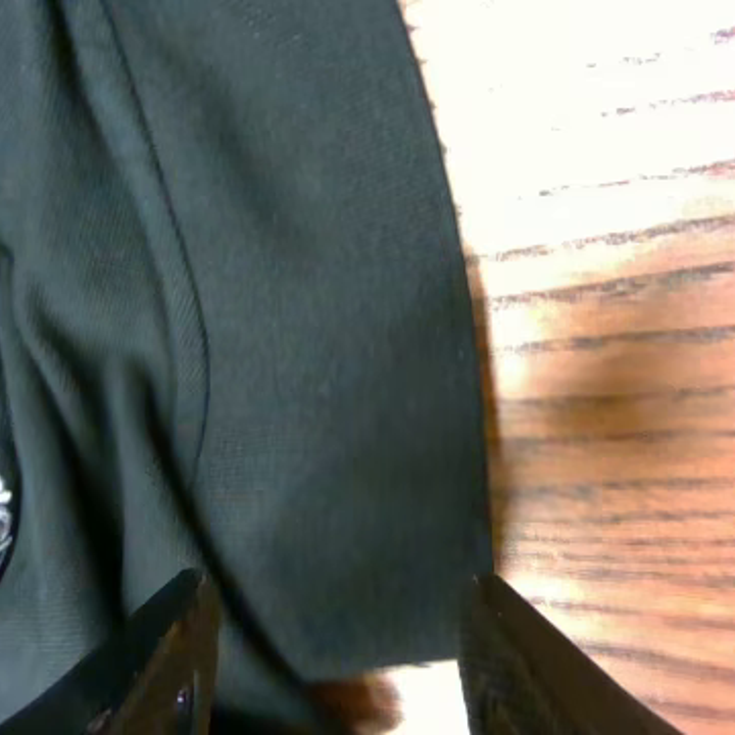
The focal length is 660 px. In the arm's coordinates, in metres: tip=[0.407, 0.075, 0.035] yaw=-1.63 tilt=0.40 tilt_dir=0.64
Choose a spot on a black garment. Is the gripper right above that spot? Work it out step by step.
Black garment: at (166, 154)
Spot straight below the gripper: (388, 510)
Error right in the picture ≈ -0.047 m
Error up in the picture ≈ 0.072 m
Picture right, in the arm's axes = (cos(yaw), sin(yaw)) = (cos(-1.63), sin(-1.63)) = (-0.059, -0.998)
Picture up, in the arm's axes = (-sin(yaw), cos(yaw)) = (0.998, -0.059)
Move = error right * picture right + error up * picture up = -0.047 * (-0.059, -0.998) + 0.072 * (0.998, -0.059) = (0.075, 0.043) m
New position = tip + move = (0.407, 0.075) + (0.075, 0.043) = (0.482, 0.118) m
Distance to move = sqrt(0.075^2 + 0.043^2) = 0.086 m
Lined up (within 0.02 m)? 0.086 >= 0.02, so no
